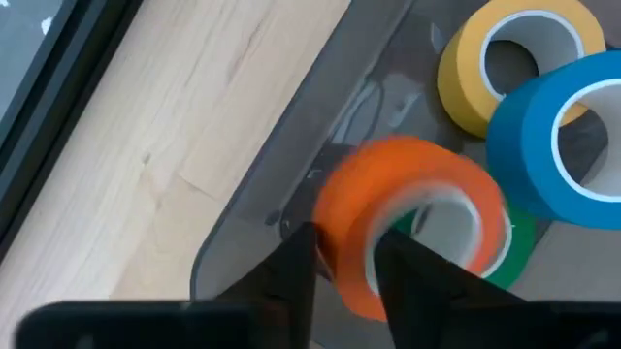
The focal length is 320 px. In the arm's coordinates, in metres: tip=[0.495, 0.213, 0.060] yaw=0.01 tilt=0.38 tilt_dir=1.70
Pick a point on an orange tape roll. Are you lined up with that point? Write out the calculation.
Orange tape roll: at (408, 194)
Going straight down, the gripper lands at: (342, 232)
Gap right in the picture: about 0.019 m
Gap up in the picture: about 0.014 m
Picture right, in the arm's axes = (cos(yaw), sin(yaw)) = (cos(0.01), sin(0.01)) = (1.000, 0.010)
Picture up, in the arm's axes = (-sin(yaw), cos(yaw)) = (-0.010, 1.000)
Move = gap right * picture right + gap up * picture up = 0.019 * (1.000, 0.010) + 0.014 * (-0.010, 1.000) = (0.019, 0.014) m
New position = tip + move = (0.495, 0.213) + (0.019, 0.014) = (0.514, 0.227) m
Distance to move = sqrt(0.019^2 + 0.014^2) = 0.024 m
Lined up (within 0.02 m)? 0.024 >= 0.02, so no
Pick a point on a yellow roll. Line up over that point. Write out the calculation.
Yellow roll: at (495, 58)
Going straight down, the gripper lands at: (342, 232)
Gap right in the picture: about 0.077 m
Gap up in the picture: about 0.078 m
Picture right, in the arm's axes = (cos(yaw), sin(yaw)) = (cos(0.01), sin(0.01)) = (1.000, 0.010)
Picture up, in the arm's axes = (-sin(yaw), cos(yaw)) = (-0.010, 1.000)
Move = gap right * picture right + gap up * picture up = 0.077 * (1.000, 0.010) + 0.078 * (-0.010, 1.000) = (0.076, 0.079) m
New position = tip + move = (0.495, 0.213) + (0.076, 0.079) = (0.571, 0.292) m
Distance to move = sqrt(0.076^2 + 0.079^2) = 0.110 m
Lined up to begin with (within 0.02 m)? 0.110 >= 0.02, so no
